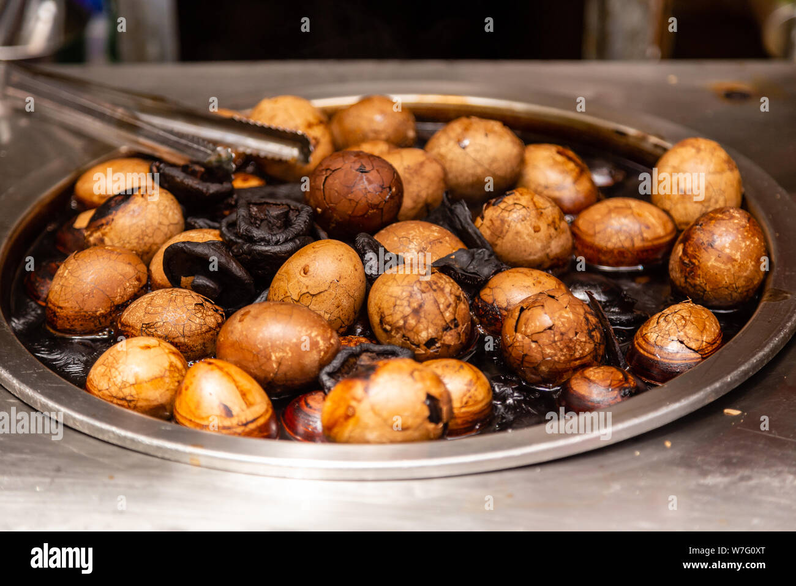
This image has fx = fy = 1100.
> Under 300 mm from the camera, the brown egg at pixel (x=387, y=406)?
no
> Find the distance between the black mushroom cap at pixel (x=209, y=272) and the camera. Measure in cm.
approx. 52.8 cm
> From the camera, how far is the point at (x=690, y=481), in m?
approx. 0.436 m
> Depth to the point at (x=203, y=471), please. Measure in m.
approx. 0.438 m
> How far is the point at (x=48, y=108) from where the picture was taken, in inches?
approx. 26.9 in
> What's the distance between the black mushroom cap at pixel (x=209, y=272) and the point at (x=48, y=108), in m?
approx. 0.225 m
